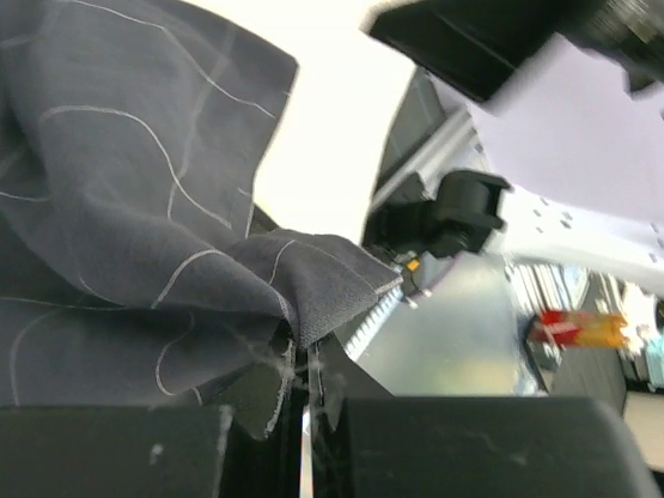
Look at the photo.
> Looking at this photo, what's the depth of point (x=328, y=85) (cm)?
About 43.5 cm from the camera.
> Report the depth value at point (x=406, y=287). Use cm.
62.6 cm.
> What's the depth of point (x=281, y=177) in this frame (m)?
I'd say 0.388 m.
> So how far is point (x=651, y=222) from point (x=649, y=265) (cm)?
Best guess: 32.3 cm.
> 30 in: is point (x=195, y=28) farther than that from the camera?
No
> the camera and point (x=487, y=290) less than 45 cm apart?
No
